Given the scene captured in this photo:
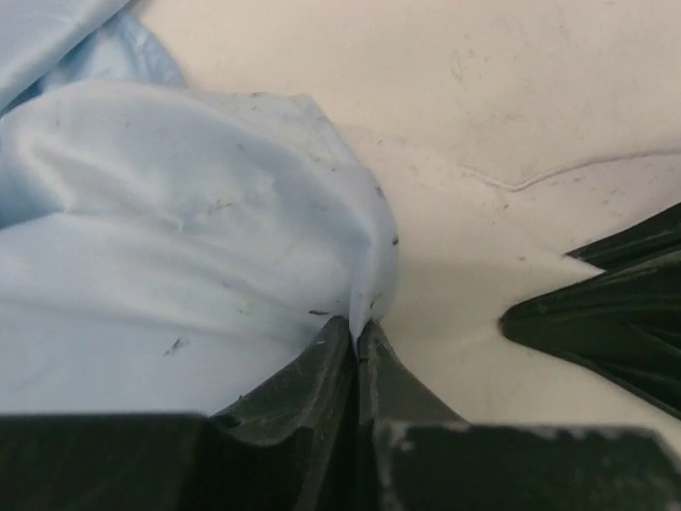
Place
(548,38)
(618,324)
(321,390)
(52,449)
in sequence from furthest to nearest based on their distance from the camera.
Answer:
1. (548,38)
2. (618,324)
3. (321,390)
4. (52,449)

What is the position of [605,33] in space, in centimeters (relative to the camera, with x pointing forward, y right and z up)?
(40.1, 21.7, 18.2)

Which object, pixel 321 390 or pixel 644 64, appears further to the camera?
pixel 644 64

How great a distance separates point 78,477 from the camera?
0.032 meters

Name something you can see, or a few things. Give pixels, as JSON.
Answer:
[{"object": "pillowcase", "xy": [150, 255]}]

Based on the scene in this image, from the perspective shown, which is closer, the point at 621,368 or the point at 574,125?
the point at 621,368

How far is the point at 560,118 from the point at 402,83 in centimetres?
12.7

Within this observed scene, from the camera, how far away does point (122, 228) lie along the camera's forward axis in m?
0.214

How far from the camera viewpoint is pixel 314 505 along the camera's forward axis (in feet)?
0.230

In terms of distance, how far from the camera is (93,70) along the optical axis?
1.084 ft

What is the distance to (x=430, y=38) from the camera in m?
0.377

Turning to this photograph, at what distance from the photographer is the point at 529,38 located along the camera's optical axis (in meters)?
0.389

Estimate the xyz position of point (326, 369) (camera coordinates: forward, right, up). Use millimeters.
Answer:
(102, -3, -23)

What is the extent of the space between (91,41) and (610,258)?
1.104 feet

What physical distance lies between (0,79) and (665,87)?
18.78 inches

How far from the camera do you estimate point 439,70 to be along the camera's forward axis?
0.373 meters

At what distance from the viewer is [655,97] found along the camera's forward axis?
396 mm

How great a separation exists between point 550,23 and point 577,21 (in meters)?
0.026
